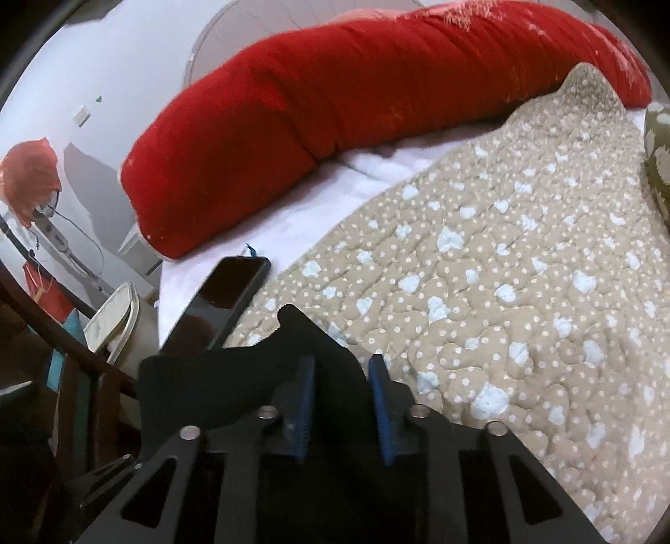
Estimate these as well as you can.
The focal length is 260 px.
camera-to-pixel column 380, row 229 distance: 17.7cm
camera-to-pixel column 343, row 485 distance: 8.0cm
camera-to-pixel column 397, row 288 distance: 14.9cm
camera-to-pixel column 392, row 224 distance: 17.4cm
